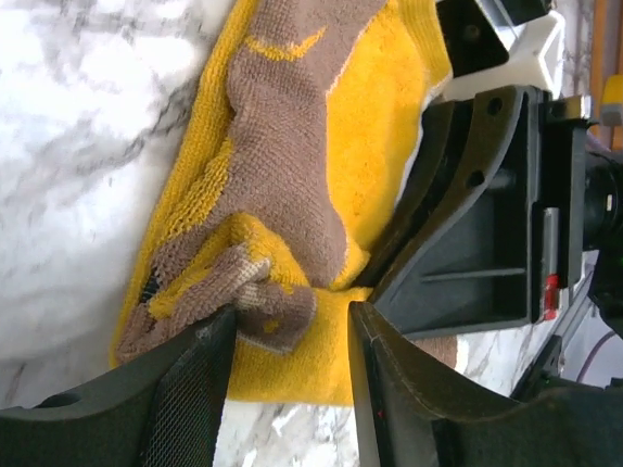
The lateral correction needed for the yellow cloth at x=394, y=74 is to the right.
To reach the towel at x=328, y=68, the hand has to go right.
Counting only the direction the gripper points, the yellow cloth is ahead of the jaw tips by 106 mm.
Only counting the approach direction, the towel is forward of the fingertip plane by 75 mm.
